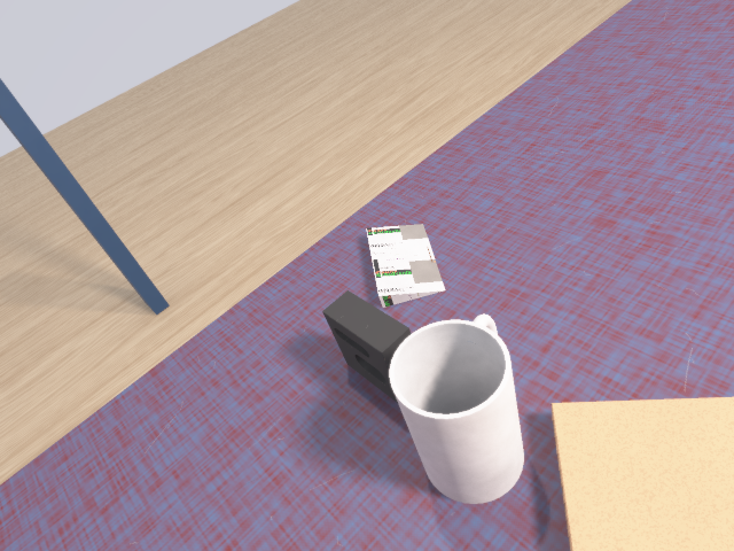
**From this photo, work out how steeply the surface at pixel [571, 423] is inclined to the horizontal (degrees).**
0°

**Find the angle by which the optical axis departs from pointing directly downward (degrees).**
50°

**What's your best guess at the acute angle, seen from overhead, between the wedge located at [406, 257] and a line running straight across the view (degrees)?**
84°

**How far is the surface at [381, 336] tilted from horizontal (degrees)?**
0°

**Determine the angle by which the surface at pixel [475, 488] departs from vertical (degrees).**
0°

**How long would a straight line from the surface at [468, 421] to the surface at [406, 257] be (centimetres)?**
30.0 centimetres

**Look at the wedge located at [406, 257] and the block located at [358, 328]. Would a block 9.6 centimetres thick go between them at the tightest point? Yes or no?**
no

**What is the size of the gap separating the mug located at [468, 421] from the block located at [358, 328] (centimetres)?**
3.4 centimetres

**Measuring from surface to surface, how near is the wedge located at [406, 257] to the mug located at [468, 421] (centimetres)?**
13.2 centimetres

